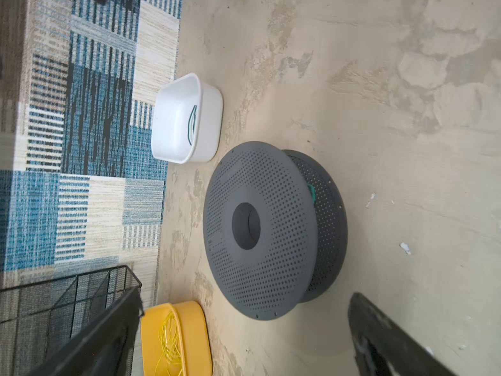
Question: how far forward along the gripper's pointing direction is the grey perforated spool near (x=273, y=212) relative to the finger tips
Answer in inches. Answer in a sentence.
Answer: Along the gripper's pointing direction, the grey perforated spool near (x=273, y=212) lies ahead of the fingertips by 5.2 inches.

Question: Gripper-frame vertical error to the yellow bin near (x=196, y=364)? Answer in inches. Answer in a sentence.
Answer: For the arm to point straight at the yellow bin near (x=196, y=364), its up/down shift in gripper coordinates is 14.3 inches down.

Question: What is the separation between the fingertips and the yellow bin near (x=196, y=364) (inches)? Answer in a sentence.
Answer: From the fingertips, the distance to the yellow bin comes to 15.8 inches.

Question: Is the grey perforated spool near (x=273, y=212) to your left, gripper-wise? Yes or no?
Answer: no

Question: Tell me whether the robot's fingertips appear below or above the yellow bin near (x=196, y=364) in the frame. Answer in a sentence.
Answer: In the frame, the robot's fingertips are above the yellow bin near (x=196, y=364).

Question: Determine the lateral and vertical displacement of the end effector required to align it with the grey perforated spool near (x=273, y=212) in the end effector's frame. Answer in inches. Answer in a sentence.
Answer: Aligning the claw with the grey perforated spool near (x=273, y=212) in the gripper's frame takes 1.4 inches to the right and 1.7 inches down.

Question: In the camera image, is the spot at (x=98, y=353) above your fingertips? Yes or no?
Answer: No.

